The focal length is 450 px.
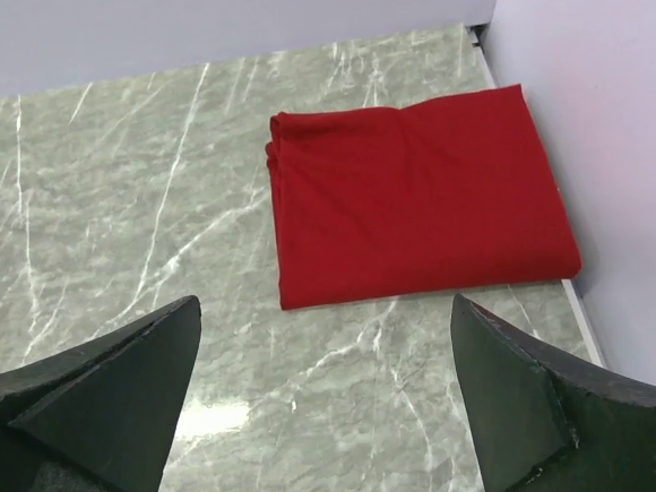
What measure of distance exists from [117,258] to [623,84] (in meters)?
0.476

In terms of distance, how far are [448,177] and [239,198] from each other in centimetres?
21.6

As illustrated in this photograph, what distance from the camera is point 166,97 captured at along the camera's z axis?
1.787 ft

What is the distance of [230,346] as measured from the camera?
407mm

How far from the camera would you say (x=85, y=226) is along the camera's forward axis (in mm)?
476

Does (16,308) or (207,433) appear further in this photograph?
(16,308)

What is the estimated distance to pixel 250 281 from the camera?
1.421 ft

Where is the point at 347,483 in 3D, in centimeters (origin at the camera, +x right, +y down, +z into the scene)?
(1.6, 19.0, 35.1)

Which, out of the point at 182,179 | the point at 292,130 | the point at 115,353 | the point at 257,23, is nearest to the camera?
the point at 115,353

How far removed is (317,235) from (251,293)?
84 mm

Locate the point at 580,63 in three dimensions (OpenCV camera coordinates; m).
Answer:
(0.219, -0.158, 0.378)

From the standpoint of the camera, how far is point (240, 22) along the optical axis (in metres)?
0.525

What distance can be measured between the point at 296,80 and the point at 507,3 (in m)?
0.258

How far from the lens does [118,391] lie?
96mm

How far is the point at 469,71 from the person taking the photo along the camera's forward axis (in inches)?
20.55

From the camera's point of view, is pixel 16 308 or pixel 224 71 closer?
pixel 16 308

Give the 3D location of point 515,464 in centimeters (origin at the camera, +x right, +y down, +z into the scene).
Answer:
(4.0, 4.6, 9.2)

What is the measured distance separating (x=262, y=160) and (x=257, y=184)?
1.27 inches

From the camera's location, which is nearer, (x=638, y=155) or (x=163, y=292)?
(x=638, y=155)

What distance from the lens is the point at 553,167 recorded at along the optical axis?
448mm

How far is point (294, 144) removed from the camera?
45.9cm

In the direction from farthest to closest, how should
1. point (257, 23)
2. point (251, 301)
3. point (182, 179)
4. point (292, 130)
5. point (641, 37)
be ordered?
1. point (257, 23)
2. point (182, 179)
3. point (292, 130)
4. point (251, 301)
5. point (641, 37)
